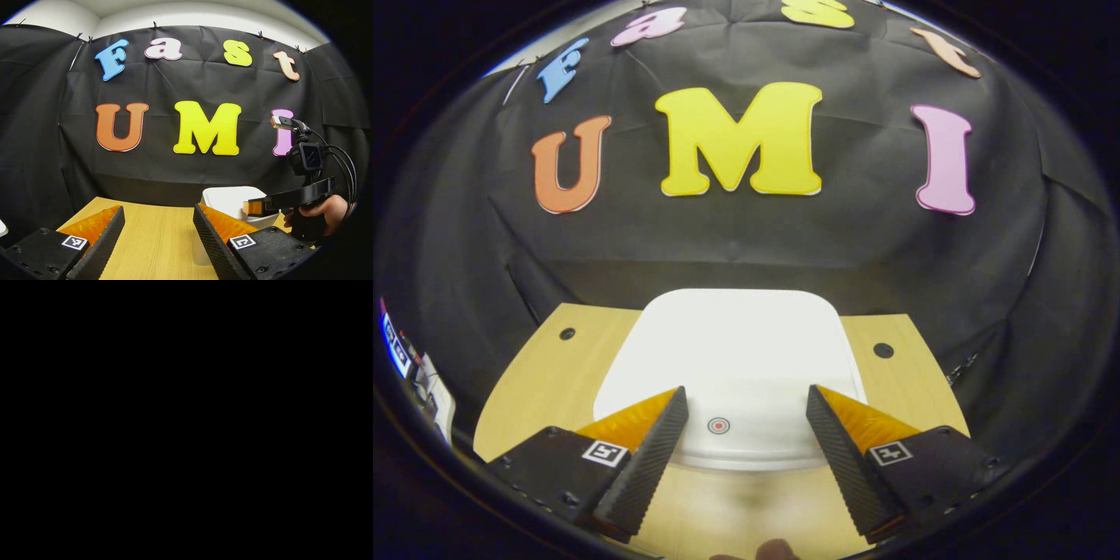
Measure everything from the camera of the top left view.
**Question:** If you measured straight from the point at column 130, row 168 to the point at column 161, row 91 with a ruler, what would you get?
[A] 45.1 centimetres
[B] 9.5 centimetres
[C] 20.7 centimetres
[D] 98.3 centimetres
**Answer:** [A] 45.1 centimetres

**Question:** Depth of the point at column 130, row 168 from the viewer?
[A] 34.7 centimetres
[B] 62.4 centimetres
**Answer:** [B] 62.4 centimetres

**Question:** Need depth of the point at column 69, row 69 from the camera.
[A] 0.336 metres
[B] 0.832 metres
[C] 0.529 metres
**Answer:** [C] 0.529 metres

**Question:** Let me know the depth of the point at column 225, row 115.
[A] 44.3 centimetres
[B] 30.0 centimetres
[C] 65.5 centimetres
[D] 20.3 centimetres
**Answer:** [C] 65.5 centimetres

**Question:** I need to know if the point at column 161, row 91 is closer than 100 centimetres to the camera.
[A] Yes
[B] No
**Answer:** [A] Yes

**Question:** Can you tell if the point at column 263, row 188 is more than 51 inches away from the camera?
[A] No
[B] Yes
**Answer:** [A] No

